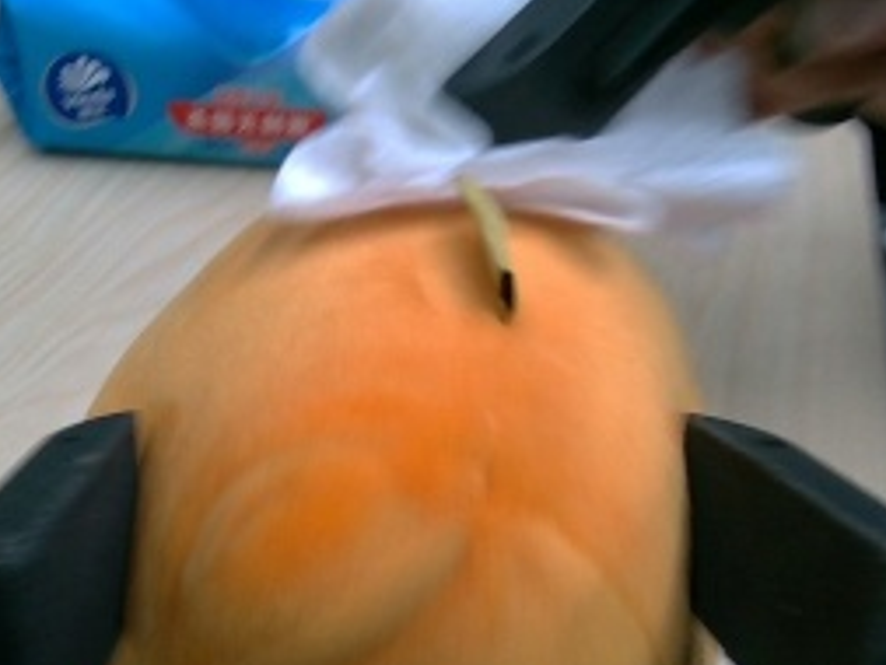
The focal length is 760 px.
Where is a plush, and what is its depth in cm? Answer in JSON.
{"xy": [407, 659], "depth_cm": 7.5}
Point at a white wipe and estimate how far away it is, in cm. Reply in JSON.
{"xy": [681, 169], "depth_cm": 11.6}
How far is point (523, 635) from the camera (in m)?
0.076
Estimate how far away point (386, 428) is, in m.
0.091
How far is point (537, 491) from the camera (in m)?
0.079
